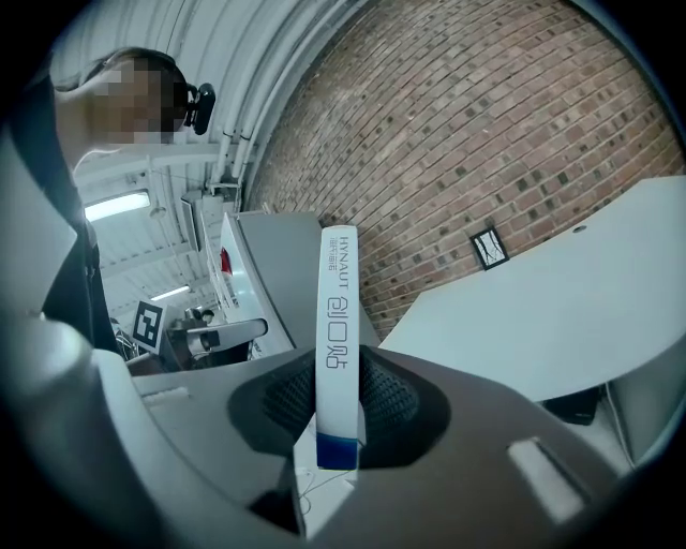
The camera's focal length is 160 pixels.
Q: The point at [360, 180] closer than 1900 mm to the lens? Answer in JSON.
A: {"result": true}
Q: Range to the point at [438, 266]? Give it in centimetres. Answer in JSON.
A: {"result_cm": 69.9}
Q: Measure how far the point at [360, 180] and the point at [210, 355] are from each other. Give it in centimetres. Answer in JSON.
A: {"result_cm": 94.2}
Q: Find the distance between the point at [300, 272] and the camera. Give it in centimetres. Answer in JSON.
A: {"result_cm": 81.5}
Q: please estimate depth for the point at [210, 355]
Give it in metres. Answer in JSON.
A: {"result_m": 0.179}
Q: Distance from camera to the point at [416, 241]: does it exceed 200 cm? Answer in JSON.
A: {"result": false}
